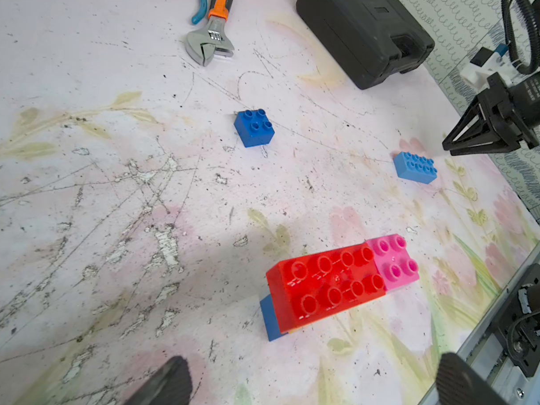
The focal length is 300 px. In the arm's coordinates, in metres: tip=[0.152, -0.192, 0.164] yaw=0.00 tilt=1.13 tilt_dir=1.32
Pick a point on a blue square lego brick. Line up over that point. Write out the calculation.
Blue square lego brick: at (253, 126)
Where the gripper would land: (211, 399)
Offset right in the image ≈ -0.004 m
Offset up in the image ≈ 0.231 m
Image right, in the arm's axes = (cos(yaw), sin(yaw)) = (cos(0.00), sin(0.00)) = (1.000, 0.000)
Image up, in the arm's axes = (-sin(yaw), cos(yaw)) = (0.000, 1.000)
Move = offset right · image right + offset up · image up = -0.004 · (1.000, 0.000) + 0.231 · (0.000, 1.000) = (-0.004, 0.231) m
New position = tip + move = (0.152, -0.192) + (-0.004, 0.231) = (0.148, 0.039) m
Length of the move = √((-0.004)² + 0.231²) = 0.231 m
Lined up to begin with (within 0.02 m)? 0.231 ≥ 0.02, so no
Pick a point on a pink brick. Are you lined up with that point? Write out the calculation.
Pink brick: at (395, 264)
Where the gripper would land: (211, 399)
Offset right in the image ≈ 0.075 m
Offset up in the image ≈ 0.062 m
Image right, in the arm's axes = (cos(yaw), sin(yaw)) = (cos(0.00), sin(0.00)) = (1.000, 0.000)
Image up, in the arm's axes = (-sin(yaw), cos(yaw)) = (0.000, 1.000)
Move = offset right · image right + offset up · image up = 0.075 · (1.000, 0.000) + 0.062 · (0.000, 1.000) = (0.075, 0.062) m
New position = tip + move = (0.152, -0.192) + (0.075, 0.062) = (0.227, -0.130) m
Length of the move = √(0.075² + 0.062²) = 0.097 m
Lined up (within 0.02 m)? 0.097 ≥ 0.02, so no
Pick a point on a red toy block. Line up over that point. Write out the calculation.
Red toy block: at (321, 283)
Where the gripper would land: (211, 399)
Offset right in the image ≈ 0.026 m
Offset up in the image ≈ 0.045 m
Image right, in the arm's axes = (cos(yaw), sin(yaw)) = (cos(0.00), sin(0.00)) = (1.000, 0.000)
Image up, in the arm's axes = (-sin(yaw), cos(yaw)) = (0.000, 1.000)
Move = offset right · image right + offset up · image up = 0.026 · (1.000, 0.000) + 0.045 · (0.000, 1.000) = (0.026, 0.045) m
New position = tip + move = (0.152, -0.192) + (0.026, 0.045) = (0.178, -0.147) m
Length of the move = √(0.026² + 0.045²) = 0.052 m
Lined up to begin with (within 0.02 m)? 0.052 ≥ 0.02, so no
